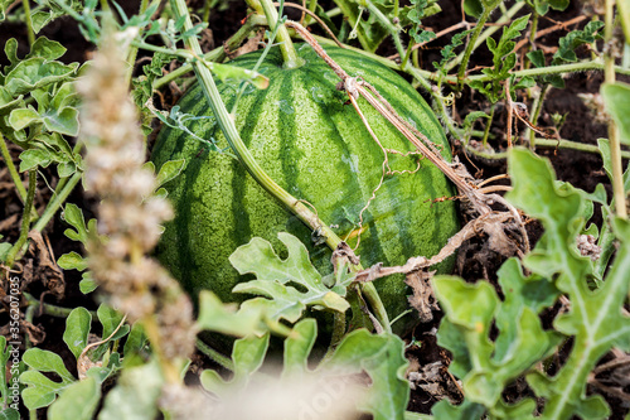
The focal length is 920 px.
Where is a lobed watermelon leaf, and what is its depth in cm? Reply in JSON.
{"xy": [510, 337], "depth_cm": 57.8}
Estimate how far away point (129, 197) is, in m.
0.421
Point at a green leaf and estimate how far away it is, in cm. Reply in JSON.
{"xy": [337, 366], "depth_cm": 60.4}
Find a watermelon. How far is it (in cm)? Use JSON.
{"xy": [306, 170], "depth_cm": 73.7}
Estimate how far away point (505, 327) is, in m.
0.584
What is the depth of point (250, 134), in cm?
74.9
